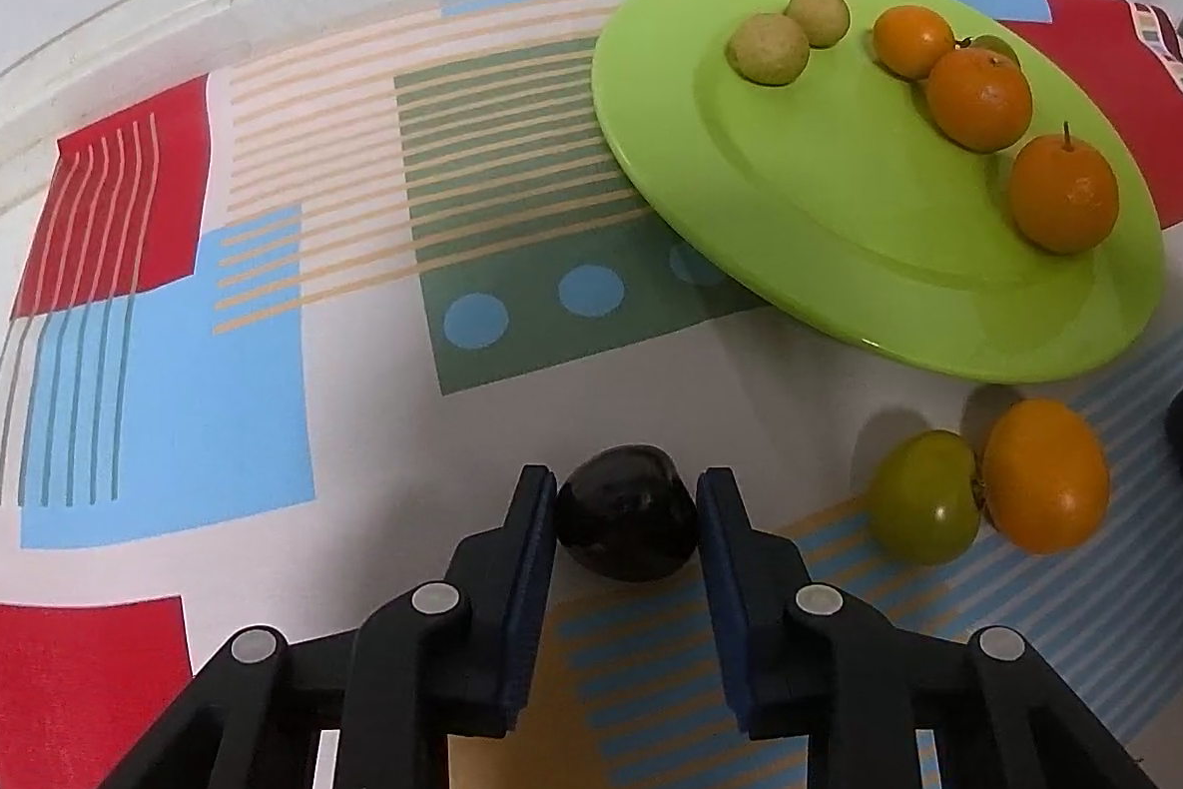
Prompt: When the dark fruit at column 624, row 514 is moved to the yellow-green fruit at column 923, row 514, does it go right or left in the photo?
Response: right

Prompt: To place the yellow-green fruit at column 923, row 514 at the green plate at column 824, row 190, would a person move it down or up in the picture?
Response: up

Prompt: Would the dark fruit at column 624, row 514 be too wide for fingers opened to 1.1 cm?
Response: Yes.

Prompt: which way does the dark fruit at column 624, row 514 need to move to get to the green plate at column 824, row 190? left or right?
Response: right

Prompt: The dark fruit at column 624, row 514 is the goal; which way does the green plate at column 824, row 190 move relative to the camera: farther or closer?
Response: closer

